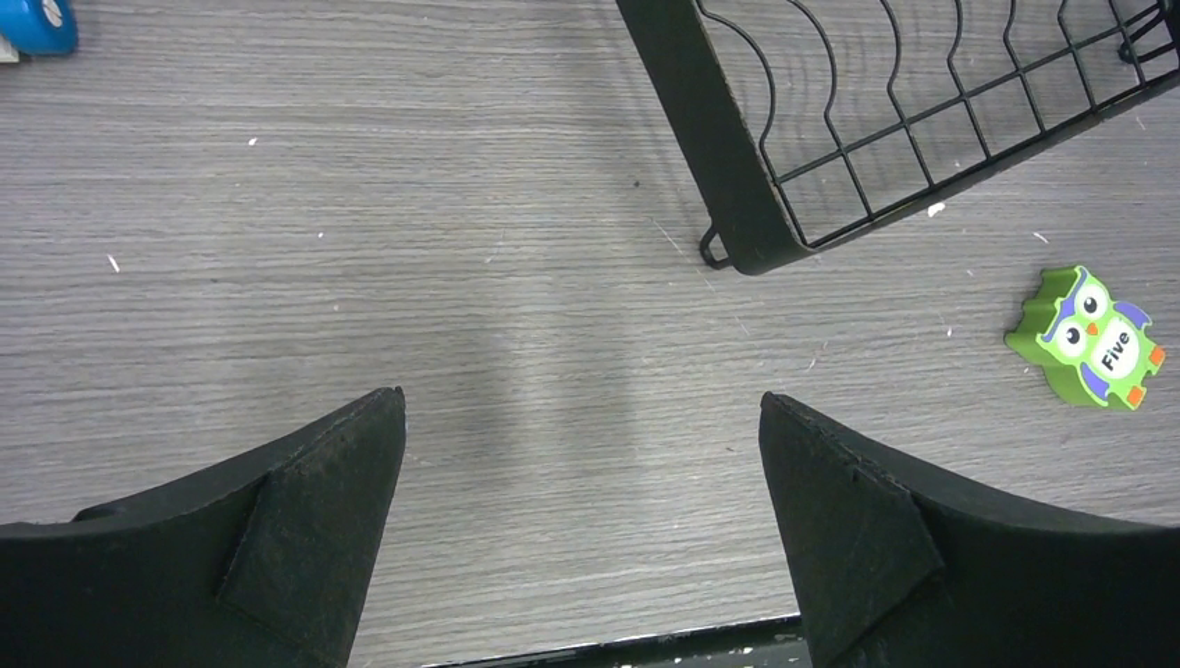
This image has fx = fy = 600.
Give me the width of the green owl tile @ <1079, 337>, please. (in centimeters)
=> About 6.9 centimeters.
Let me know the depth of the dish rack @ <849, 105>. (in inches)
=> About 11.6 inches.
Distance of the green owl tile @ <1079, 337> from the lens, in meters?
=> About 0.293 meters.
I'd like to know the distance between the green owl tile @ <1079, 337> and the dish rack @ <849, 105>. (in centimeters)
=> About 16.1 centimeters.
